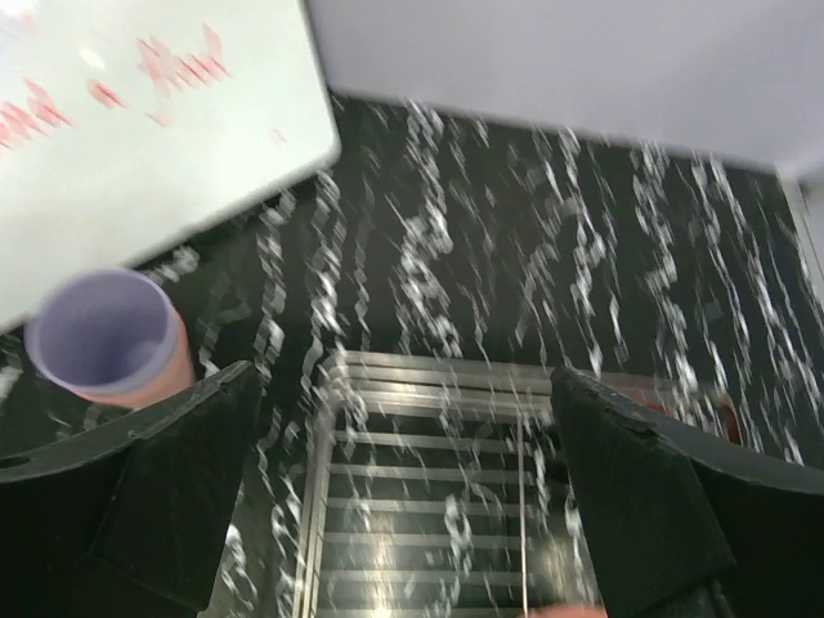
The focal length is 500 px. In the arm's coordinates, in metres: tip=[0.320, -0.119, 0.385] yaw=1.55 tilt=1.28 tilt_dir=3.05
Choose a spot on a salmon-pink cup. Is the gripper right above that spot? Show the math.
Salmon-pink cup: pixel (174, 372)
Going straight down, the gripper lands at: (320, 481)
Offset right in the image: about -0.122 m
Offset up in the image: about 0.064 m
Image right, in the arm's axes = (cos(yaw), sin(yaw)) = (cos(1.55), sin(1.55)) = (0.021, 1.000)
Image up, in the arm's axes = (-sin(yaw), cos(yaw)) = (-1.000, 0.021)
Move = offset right * image right + offset up * image up = -0.122 * (0.021, 1.000) + 0.064 * (-1.000, 0.021) = (-0.067, -0.121) m
Target = tip + move = (0.320, -0.119) + (-0.067, -0.121) = (0.253, -0.240) m
Distance to move = sqrt((-0.067)^2 + (-0.121)^2) = 0.138 m
Lined up (within 0.02 m)? 0.138 >= 0.02, so no
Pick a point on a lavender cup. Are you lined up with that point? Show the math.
Lavender cup: pixel (99, 332)
Going straight down, the gripper lands at: (320, 481)
Offset right in the image: about -0.184 m
Offset up in the image: about 0.094 m
Image right, in the arm's axes = (cos(yaw), sin(yaw)) = (cos(1.55), sin(1.55)) = (0.021, 1.000)
Image up, in the arm's axes = (-sin(yaw), cos(yaw)) = (-1.000, 0.021)
Move = offset right * image right + offset up * image up = -0.184 * (0.021, 1.000) + 0.094 * (-1.000, 0.021) = (-0.098, -0.182) m
Target = tip + move = (0.320, -0.119) + (-0.098, -0.182) = (0.222, -0.301) m
Distance to move = sqrt((-0.098)^2 + (-0.182)^2) = 0.207 m
Lined up (within 0.02 m)? 0.207 >= 0.02, so no
